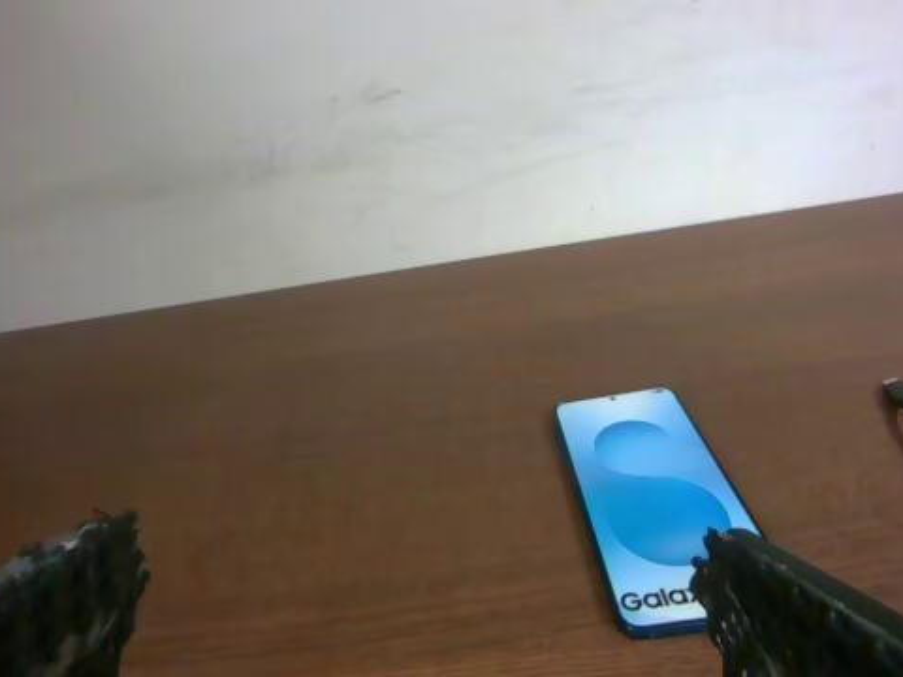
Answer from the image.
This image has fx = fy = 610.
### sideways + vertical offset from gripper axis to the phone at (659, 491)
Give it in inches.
Right: 4.6 in, then down: 5.2 in.

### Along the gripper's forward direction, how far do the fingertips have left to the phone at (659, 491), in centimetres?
Approximately 17.3 cm.

